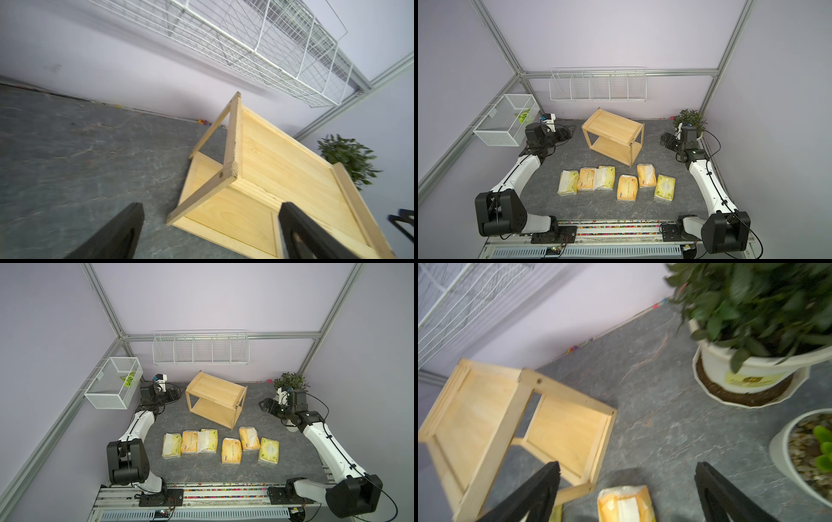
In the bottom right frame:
1. tcp to the small pot at pixel x=785, y=455 along the approach axis, how far
Measure in inches. Reply in plain English.
Along the tool axis, the small pot at pixel x=785, y=455 sits beyond the tool tip by 2.0 inches.
2. What is the Euclidean distance from the gripper fingertips to the saucer at pixel x=750, y=398? Measure in inches. Reply in plain English.
The separation between the fingertips and the saucer at pixel x=750, y=398 measures 10.6 inches.
3. Do we move right or left to line up with the small pot at pixel x=785, y=455? Reply in plain English.
In the photo, the small pot at pixel x=785, y=455 is found to the right of the gripper.
